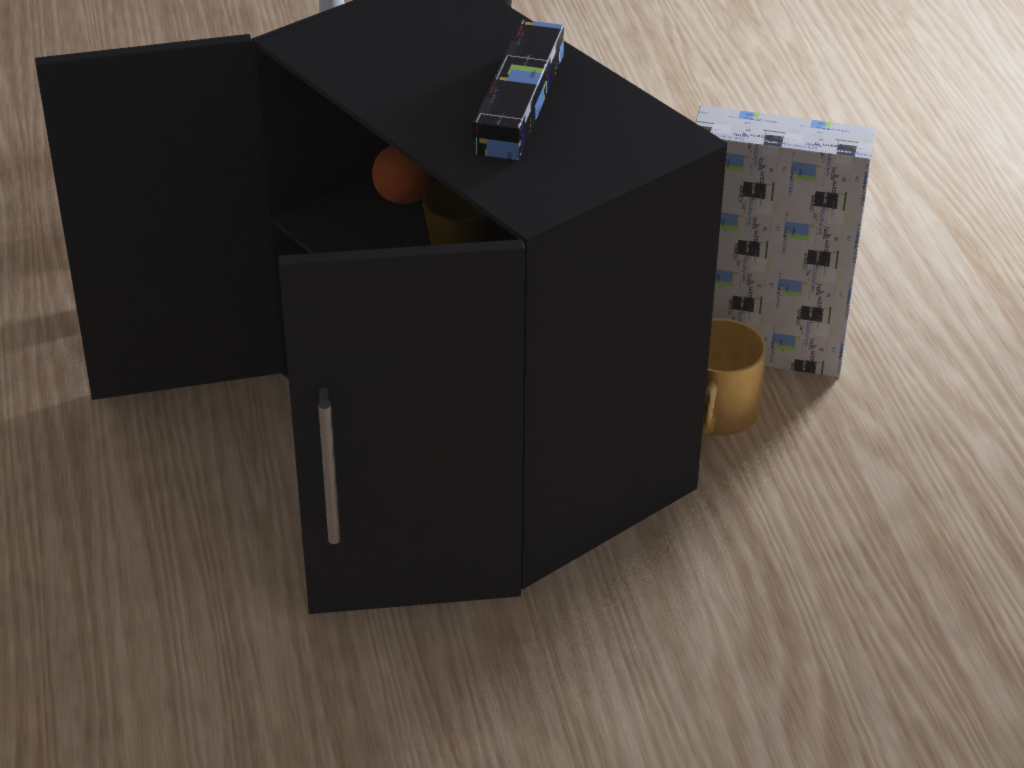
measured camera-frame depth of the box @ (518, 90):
1.80 metres
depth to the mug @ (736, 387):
2.08 metres
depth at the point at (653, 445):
1.97 metres
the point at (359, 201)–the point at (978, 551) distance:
0.71 metres
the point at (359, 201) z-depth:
2.08 metres
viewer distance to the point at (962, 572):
1.97 metres
